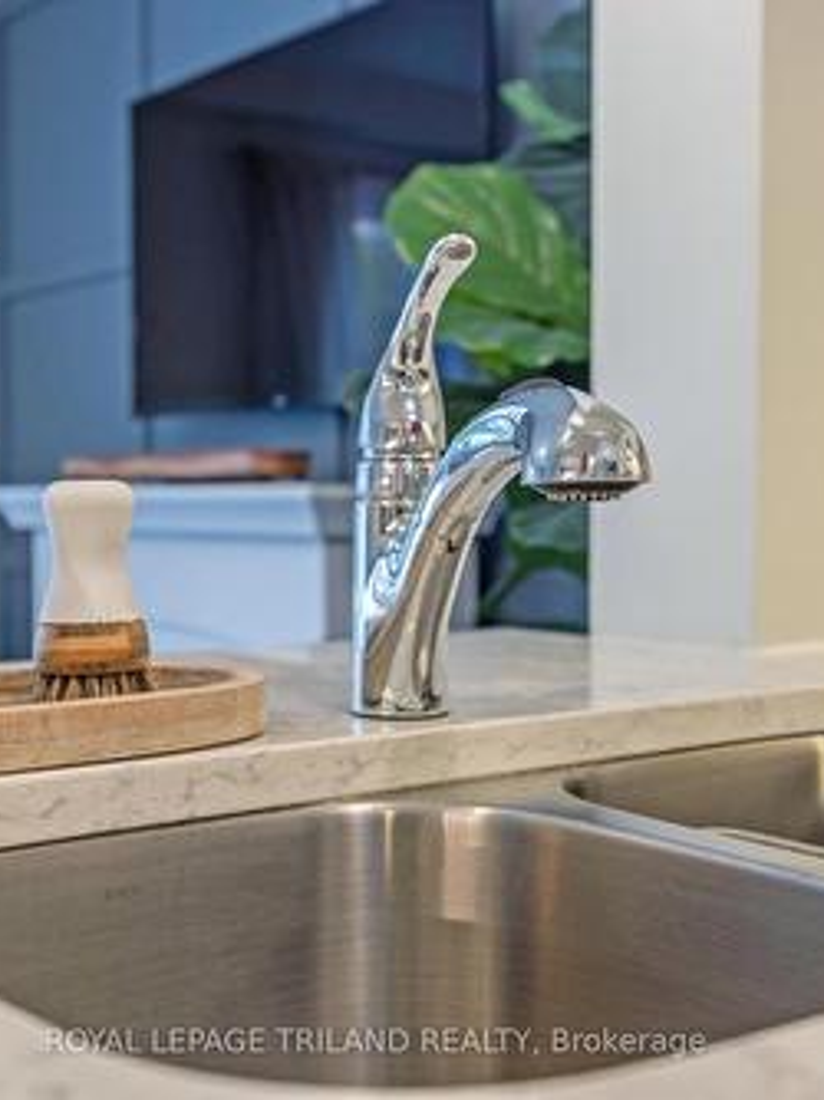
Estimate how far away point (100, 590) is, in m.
0.77
